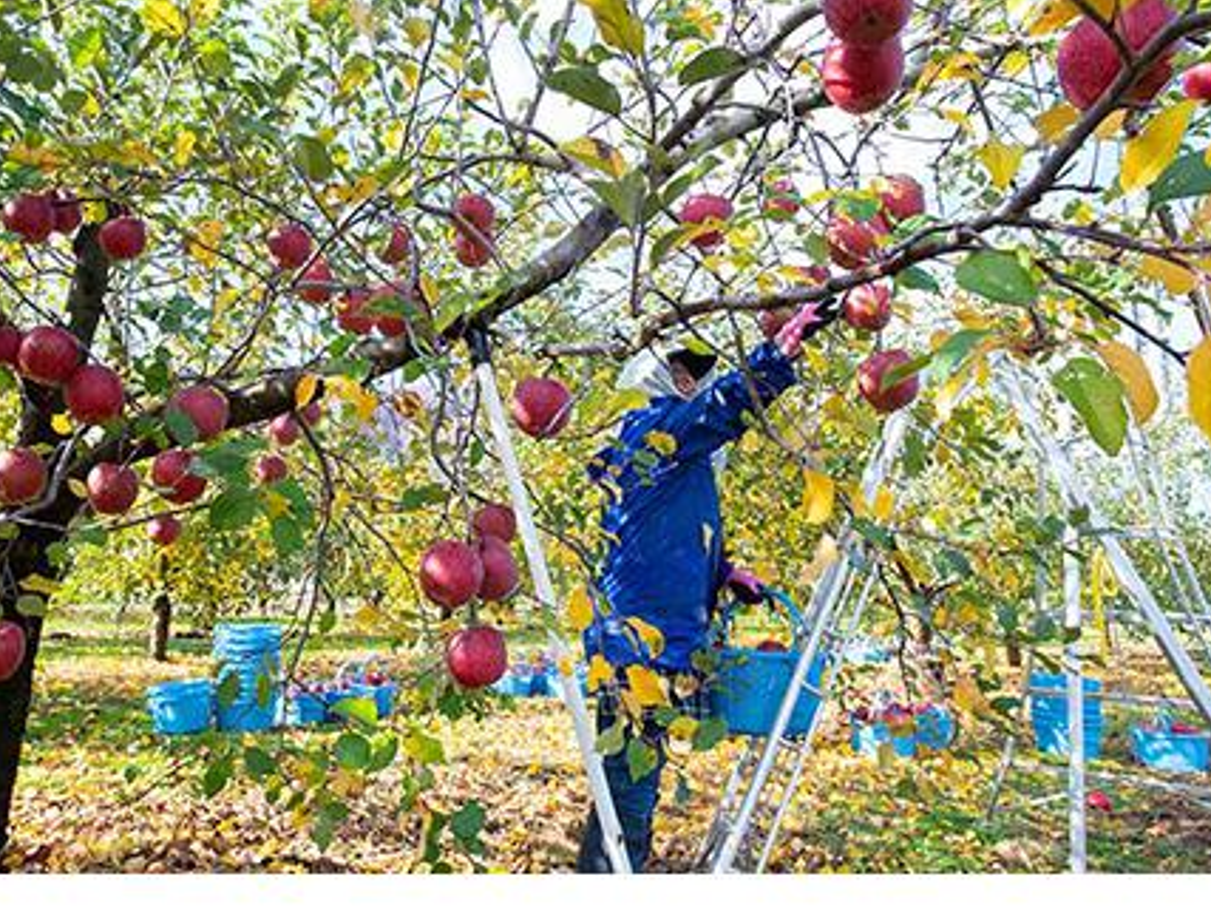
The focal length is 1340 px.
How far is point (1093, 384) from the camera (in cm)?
151.5
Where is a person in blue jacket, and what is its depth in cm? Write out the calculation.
Pixel: (670, 554)
Endpoints: (596, 872), (716, 361)
Span in the image = √((716 − 596)² + (872 − 361)²) = 525 px
Actual span ≈ 137.7 cm
Distance = focal length × actual span ÷ span in the image = 1340 × 137.7 ÷ 525 = 351.5 cm
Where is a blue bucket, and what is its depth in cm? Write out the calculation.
Pixel: (764, 682)
Endpoints: (747, 736), (792, 602)
Span in the image = √((792 − 747)² + (736 − 602)²) = 141 px
Actual span ≈ 44.1 cm
Distance = focal length × actual span ÷ span in the image = 1340 × 44.1 ÷ 141 = 419.1 cm
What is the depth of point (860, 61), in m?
1.748
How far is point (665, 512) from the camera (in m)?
3.579
